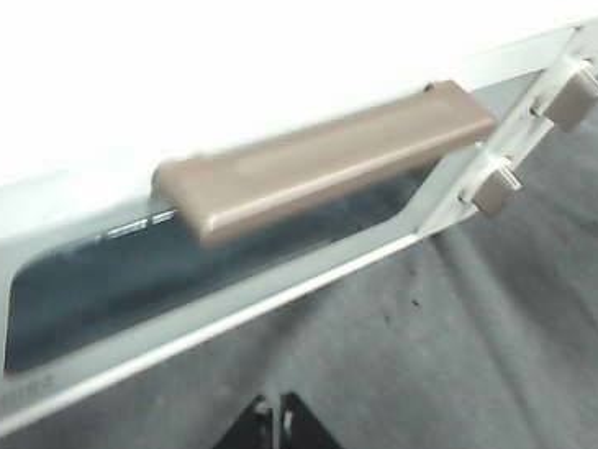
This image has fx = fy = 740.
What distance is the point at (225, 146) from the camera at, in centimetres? Approx. 23.3 cm.
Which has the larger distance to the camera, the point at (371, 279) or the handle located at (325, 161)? The point at (371, 279).
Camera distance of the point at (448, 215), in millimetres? Approx. 468 mm.
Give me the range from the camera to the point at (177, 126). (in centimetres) Approx. 21.6 cm.
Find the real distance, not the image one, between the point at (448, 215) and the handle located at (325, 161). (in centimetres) Approx. 24.1 cm.
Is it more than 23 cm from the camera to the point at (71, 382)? Yes.
